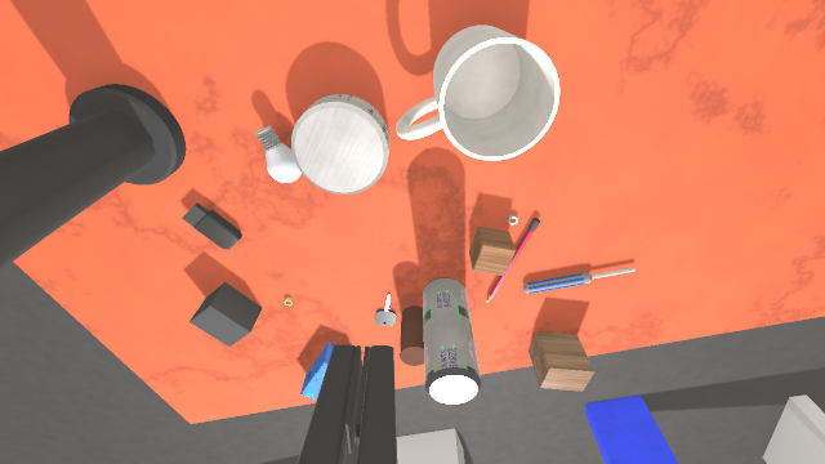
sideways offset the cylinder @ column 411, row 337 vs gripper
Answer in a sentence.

With respect to the gripper tips, the lateral displacement of the cylinder @ column 411, row 337 is 0.4 in to the right.

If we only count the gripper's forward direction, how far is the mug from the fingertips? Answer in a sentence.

Looking down the gripper's axis, the fingertips are behind the mug by 10.9 in.

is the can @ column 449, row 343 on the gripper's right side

yes

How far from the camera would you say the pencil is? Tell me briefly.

The pencil sits 16.2 in from the camera.

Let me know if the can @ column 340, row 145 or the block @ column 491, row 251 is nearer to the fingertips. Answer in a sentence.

Among the can @ column 340, row 145 and the block @ column 491, row 251, the end effector's fingertips are closer to the can.

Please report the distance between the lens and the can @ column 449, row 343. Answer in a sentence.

The camera is separated from the can @ column 449, row 343 by 14.0 in.

